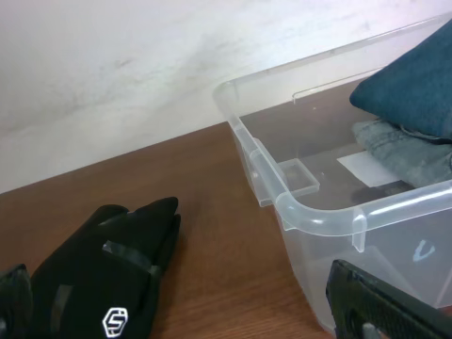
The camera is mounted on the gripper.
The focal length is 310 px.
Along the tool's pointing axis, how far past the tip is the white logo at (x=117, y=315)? 10.0 centimetres.
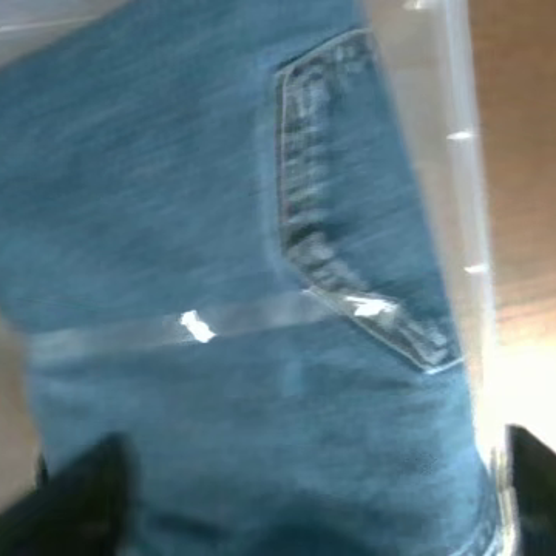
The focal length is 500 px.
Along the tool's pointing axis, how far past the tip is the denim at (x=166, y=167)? 11.6 centimetres.
